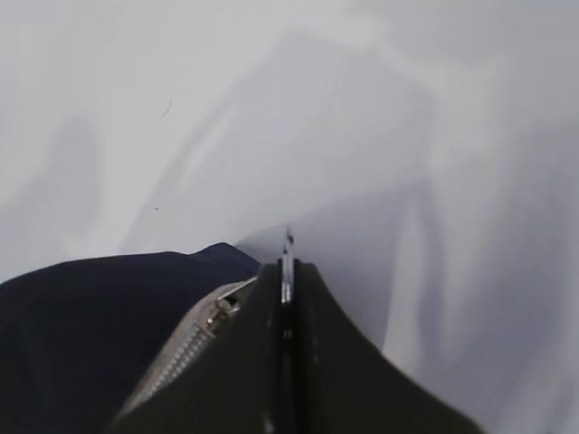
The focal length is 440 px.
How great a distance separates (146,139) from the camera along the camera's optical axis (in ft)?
1.140

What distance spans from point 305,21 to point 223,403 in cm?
32.1

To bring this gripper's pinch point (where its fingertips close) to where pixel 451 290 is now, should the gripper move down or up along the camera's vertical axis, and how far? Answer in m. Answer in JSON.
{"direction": "down", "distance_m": 0.033}

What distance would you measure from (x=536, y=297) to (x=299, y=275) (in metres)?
0.229

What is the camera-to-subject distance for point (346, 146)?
31.6cm

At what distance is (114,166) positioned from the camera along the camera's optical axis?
1.146 ft

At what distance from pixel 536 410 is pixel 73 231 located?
340mm

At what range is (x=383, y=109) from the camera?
1.032 ft

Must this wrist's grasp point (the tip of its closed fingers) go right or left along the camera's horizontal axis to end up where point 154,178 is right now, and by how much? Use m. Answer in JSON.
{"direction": "left", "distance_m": 0.104}

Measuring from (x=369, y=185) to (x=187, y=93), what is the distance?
159 mm

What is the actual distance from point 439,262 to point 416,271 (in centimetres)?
1.6

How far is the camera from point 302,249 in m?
0.310

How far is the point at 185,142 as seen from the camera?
341mm

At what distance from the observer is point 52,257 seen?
0.343m

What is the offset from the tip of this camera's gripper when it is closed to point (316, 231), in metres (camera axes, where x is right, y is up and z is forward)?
(0.018, 0.003, 0.189)

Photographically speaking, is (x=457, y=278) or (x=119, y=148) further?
(x=119, y=148)

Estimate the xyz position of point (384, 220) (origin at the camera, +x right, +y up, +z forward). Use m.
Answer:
(0.063, -0.014, 0.302)

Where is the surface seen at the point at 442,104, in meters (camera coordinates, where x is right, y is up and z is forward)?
(0.104, 0.066, 0.307)

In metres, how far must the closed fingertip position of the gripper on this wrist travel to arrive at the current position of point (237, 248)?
0.201

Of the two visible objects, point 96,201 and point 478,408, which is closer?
point 478,408

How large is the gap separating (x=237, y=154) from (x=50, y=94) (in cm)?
17.4

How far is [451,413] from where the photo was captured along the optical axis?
0.195 feet

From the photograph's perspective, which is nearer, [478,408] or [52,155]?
[478,408]

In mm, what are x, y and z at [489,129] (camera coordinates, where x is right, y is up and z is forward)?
(132, 47, 298)

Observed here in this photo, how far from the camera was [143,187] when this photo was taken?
34.1 cm
